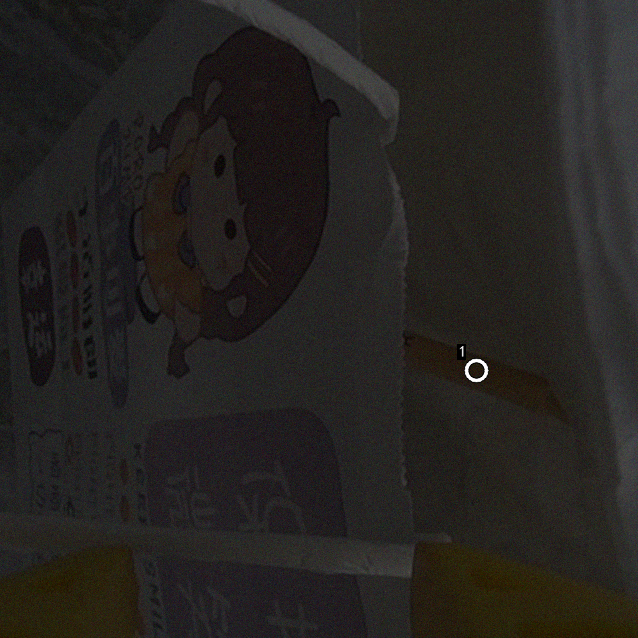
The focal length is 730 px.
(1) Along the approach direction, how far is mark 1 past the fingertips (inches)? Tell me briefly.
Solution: Roughly 5 in ahead of the tips.
